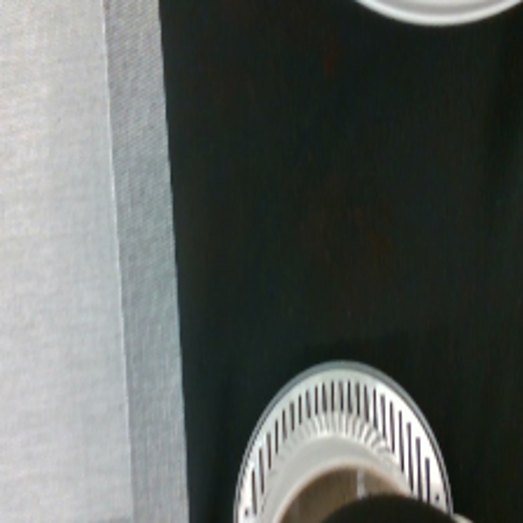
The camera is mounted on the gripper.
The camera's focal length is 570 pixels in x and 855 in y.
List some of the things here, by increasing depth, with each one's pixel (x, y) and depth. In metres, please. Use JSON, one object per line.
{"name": "white saucer with black stripes", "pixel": [351, 414], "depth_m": 0.395}
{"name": "white cloth", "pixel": [92, 430], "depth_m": 0.426}

